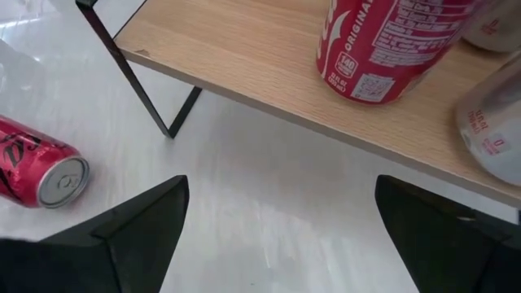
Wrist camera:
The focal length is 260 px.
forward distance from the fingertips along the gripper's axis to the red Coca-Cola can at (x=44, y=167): 11.4 centimeters
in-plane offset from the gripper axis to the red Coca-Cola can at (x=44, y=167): left by 20.3 centimeters / down by 4.3 centimeters
